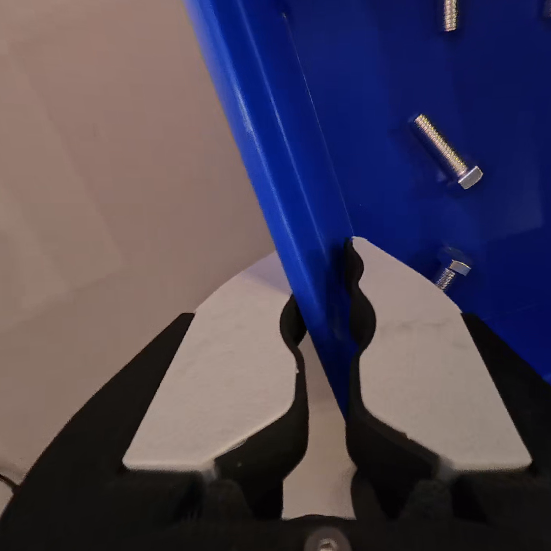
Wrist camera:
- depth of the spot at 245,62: 92 millimetres
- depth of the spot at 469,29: 152 millimetres
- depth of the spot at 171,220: 204 millimetres
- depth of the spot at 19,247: 220 millimetres
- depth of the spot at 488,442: 61 millimetres
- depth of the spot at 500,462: 58 millimetres
